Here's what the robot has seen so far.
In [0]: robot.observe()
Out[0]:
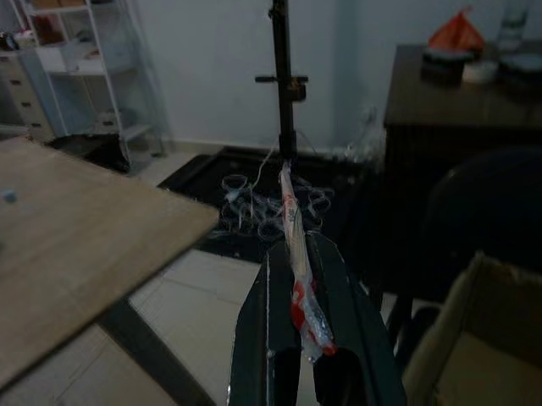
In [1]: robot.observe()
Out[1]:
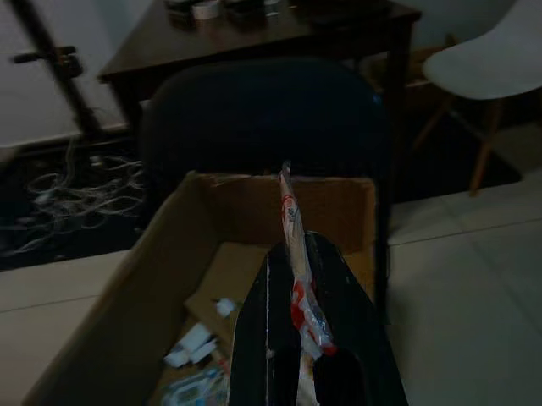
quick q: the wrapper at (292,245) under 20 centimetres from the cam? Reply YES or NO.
YES.

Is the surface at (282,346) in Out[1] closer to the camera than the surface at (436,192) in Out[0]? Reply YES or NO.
YES.

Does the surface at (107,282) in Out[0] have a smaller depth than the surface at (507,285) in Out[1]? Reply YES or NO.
YES.

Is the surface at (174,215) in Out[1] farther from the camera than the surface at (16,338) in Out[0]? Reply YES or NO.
YES.

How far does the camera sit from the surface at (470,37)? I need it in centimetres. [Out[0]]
Around 122.2 centimetres.

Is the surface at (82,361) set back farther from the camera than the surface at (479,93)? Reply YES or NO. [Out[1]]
NO.

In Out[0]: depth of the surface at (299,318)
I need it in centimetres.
Around 7.0 centimetres.

